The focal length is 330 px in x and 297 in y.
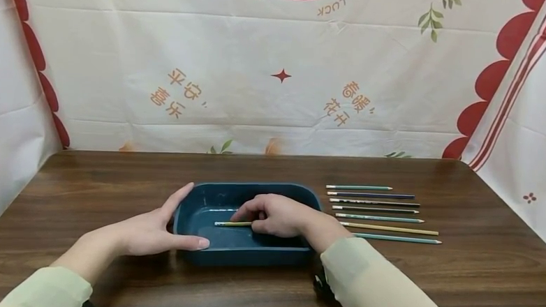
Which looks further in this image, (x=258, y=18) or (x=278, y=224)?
(x=258, y=18)

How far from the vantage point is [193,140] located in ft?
2.537

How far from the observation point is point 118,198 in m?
0.651

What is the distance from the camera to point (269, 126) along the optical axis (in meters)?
0.779

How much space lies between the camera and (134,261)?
0.522 m

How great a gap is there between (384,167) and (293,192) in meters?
0.326

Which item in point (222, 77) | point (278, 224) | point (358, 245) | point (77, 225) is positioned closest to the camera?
point (358, 245)

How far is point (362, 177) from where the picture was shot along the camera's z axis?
765 millimetres

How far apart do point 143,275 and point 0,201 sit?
13.82 inches

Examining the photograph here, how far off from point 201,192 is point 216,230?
0.078 meters

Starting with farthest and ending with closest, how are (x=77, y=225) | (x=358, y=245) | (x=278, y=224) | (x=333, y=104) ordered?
1. (x=333, y=104)
2. (x=77, y=225)
3. (x=278, y=224)
4. (x=358, y=245)

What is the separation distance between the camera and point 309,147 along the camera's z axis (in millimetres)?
825

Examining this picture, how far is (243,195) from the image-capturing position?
635 millimetres

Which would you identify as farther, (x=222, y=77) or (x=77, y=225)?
(x=222, y=77)

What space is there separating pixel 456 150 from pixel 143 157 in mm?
789

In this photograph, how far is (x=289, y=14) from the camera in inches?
24.45

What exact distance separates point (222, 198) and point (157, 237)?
180mm

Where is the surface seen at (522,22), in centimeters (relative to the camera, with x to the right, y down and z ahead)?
(50.6, -29.6, 67.2)

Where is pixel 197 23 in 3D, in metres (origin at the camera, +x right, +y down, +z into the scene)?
(-0.141, -0.269, 0.605)

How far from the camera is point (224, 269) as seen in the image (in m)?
0.530

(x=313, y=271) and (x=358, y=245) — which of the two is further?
(x=313, y=271)

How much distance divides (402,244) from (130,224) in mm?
461

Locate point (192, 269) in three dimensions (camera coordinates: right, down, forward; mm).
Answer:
(-126, 203, 528)
